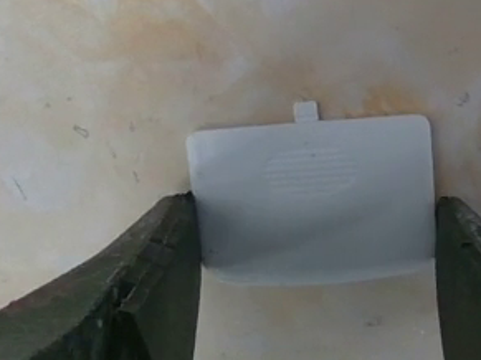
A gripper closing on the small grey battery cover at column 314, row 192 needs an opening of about 4.9 centimetres.
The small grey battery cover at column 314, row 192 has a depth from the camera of 14.5 centimetres.
